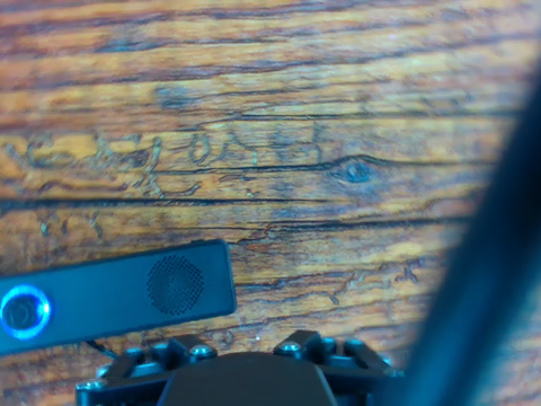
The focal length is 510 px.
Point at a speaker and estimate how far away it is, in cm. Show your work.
Position in the image: (85, 302)
Edge pixels: (48, 269), (61, 343)
Size in the image = √((61 - 48)² + (343 - 269)²) = 75 px
Real size ≈ 5.7 cm
Depth = focal length · real size / size in the image = 510 · 5.7 / 75 = 38.8 cm
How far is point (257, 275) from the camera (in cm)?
44.9
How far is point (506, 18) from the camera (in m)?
0.447
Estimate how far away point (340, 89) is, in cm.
44.7
